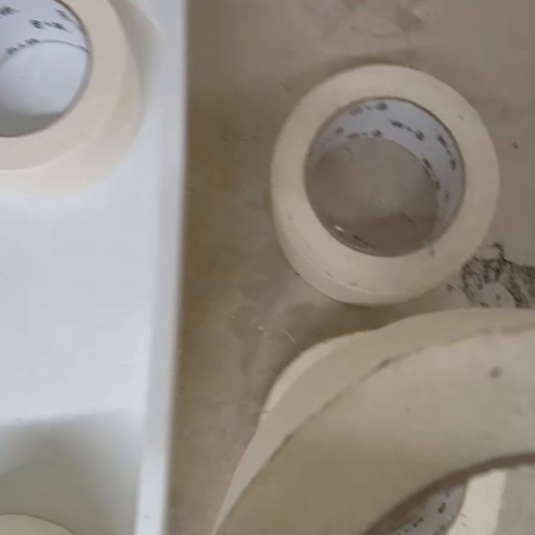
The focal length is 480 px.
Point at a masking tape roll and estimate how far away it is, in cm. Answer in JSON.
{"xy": [383, 102], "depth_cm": 25.3}
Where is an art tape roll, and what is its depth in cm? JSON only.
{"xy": [21, 61], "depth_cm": 29.7}
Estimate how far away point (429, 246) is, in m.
0.237
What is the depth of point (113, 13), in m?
0.259
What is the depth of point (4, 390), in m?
0.266
